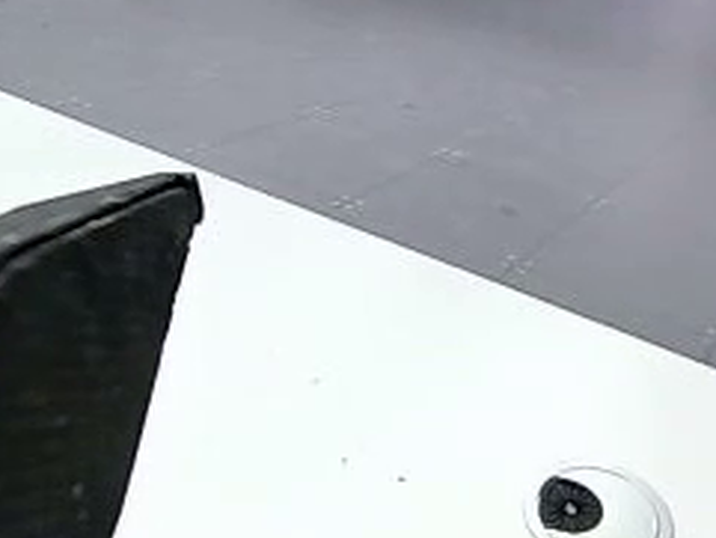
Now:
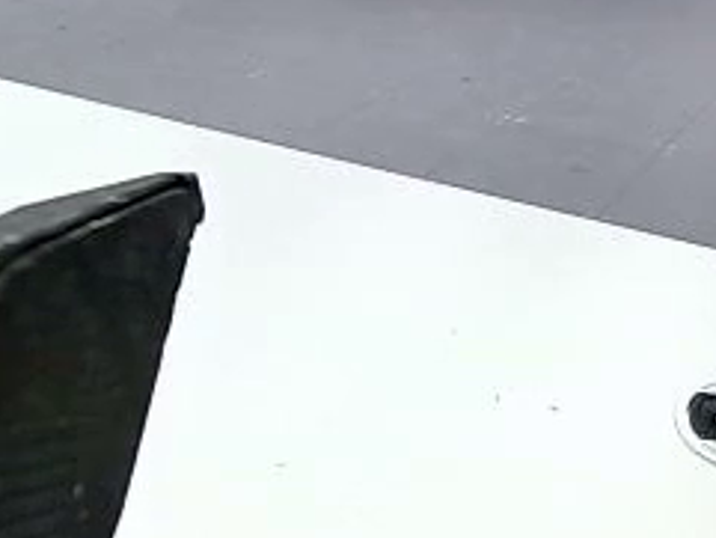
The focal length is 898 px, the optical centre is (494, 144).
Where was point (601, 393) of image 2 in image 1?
[458, 468]
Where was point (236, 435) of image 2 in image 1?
hidden
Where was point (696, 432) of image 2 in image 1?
[543, 521]
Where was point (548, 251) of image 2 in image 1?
[435, 308]
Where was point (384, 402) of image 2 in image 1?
[232, 454]
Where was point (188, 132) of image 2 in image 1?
[91, 135]
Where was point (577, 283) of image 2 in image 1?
[458, 347]
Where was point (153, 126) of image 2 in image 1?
[55, 124]
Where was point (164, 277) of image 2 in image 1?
on the gripper
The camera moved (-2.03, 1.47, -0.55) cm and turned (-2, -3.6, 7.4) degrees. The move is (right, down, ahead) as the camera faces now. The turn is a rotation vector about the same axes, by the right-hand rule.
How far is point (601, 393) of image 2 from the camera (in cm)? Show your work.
In image 1: (458, 468)
Lens distortion: small
Without the rotation = (458, 468) rotated by (2, 3.6, -7.4) degrees = (554, 432)
Shift in x = 554 - 601 = -47 px
Pixels from centre = 554 - 494 = 60 px
Depth = (focal length × move right - pixels from centre × move ahead) / shift = (898 × (-2.03) - 60 × (-0.55)) / (-47) = (-1822.94 - (-33)) / (-47) = -1789.94 / (-47) = 38.1 cm
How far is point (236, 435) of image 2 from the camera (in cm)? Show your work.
In image 1: hidden, so can't triangulate
Estimated depth ≈ 35.9 cm
